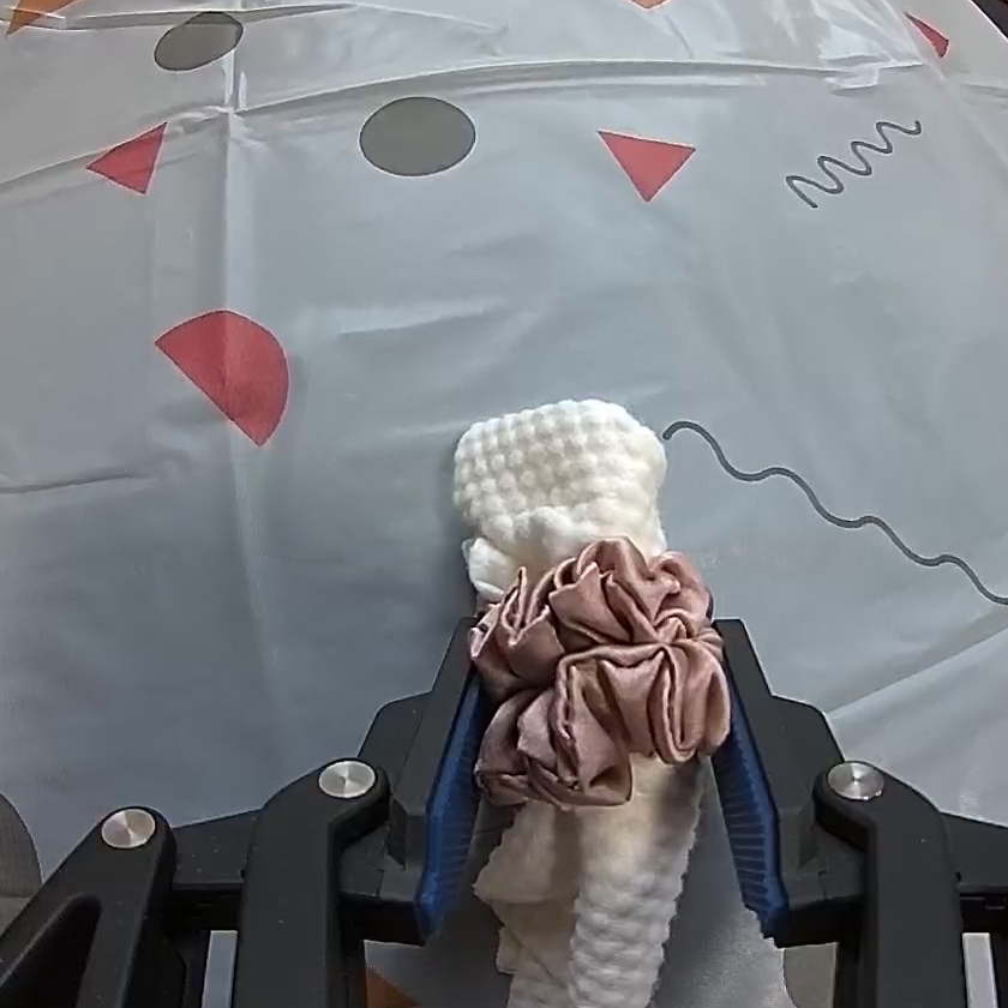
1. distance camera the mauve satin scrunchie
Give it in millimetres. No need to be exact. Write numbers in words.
ninety-seven millimetres
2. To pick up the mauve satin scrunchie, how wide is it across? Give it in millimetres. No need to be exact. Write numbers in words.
thirty-five millimetres
